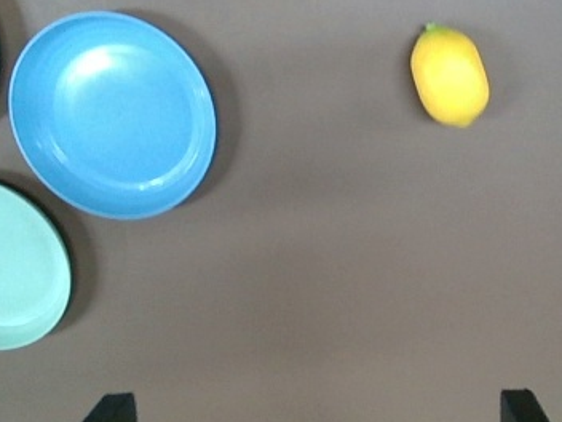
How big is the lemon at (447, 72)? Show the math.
Actual size: about 8.8 cm
Opposite edges: (432, 24), (465, 124)
Size in pixels = sqrt((465 - 432)^2 + (124 - 24)^2) = 105 px
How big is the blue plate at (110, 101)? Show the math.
Actual size: about 19.8 cm
Opposite edges: (34, 37), (188, 192)
Size in pixels = sqrt((188 - 34)^2 + (192 - 37)^2) = 218 px
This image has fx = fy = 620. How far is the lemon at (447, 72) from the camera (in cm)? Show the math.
Depth = focal length * actual size / size in pixels = 620 * 8.8 / 105 = 52.0 cm
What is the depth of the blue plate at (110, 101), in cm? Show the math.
Depth = focal length * actual size / size in pixels = 620 * 19.8 / 218 = 56.3 cm
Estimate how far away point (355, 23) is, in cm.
56.0
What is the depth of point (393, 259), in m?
0.622
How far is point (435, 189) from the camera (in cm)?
59.9
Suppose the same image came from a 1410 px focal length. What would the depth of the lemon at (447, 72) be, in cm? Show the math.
Depth = focal length * actual size / size in pixels = 1410 * 8.8 / 105 = 118.2 cm
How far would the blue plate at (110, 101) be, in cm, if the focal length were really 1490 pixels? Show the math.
Depth = focal length * actual size / size in pixels = 1490 * 19.8 / 218 = 135.3 cm
